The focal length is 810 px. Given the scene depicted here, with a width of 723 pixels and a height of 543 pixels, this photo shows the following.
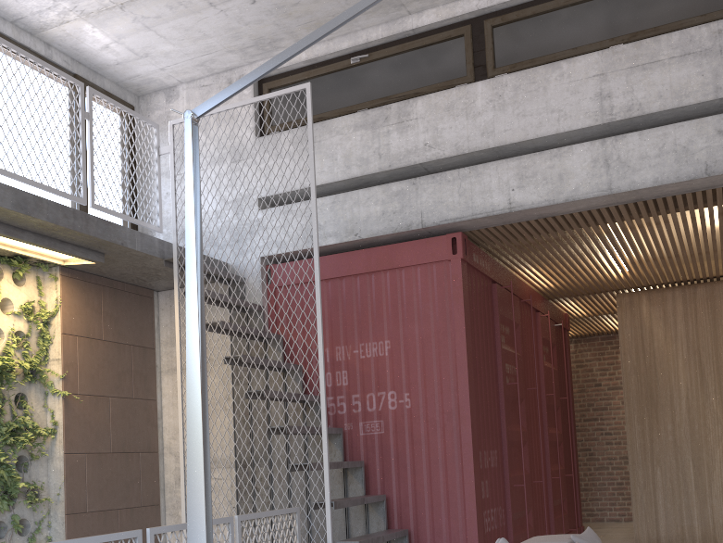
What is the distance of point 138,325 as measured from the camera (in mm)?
7662

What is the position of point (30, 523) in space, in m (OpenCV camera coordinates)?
(-2.68, 2.01, 6.28)

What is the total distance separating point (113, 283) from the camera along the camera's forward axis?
745 centimetres

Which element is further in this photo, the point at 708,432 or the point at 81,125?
the point at 708,432

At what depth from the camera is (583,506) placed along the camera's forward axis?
528 inches

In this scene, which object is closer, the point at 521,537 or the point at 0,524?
the point at 0,524

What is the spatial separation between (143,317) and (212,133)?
1.90 metres

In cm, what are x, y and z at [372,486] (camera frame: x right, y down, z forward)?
(10, 186, 685)

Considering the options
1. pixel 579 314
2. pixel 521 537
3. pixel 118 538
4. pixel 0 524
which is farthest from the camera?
pixel 579 314

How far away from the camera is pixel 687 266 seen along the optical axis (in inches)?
354

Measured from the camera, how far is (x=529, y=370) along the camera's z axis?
8857 mm

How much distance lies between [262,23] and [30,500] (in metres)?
4.46

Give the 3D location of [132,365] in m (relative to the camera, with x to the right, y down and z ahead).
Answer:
(-2.13, 0.87, 7.49)

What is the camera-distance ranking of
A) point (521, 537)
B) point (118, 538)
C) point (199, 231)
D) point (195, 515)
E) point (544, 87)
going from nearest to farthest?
point (195, 515) → point (199, 231) → point (118, 538) → point (544, 87) → point (521, 537)

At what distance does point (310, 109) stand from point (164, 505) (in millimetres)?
3922

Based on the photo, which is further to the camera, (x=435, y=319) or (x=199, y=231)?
(x=435, y=319)

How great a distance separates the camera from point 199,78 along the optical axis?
830 cm

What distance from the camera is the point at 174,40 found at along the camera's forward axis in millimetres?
7584

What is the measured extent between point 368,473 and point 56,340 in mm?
2886

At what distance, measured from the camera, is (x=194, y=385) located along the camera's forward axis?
3067 millimetres

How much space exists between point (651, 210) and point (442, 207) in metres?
1.71

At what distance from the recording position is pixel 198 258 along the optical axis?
3.24 metres

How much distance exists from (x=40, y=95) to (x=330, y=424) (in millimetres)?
3825
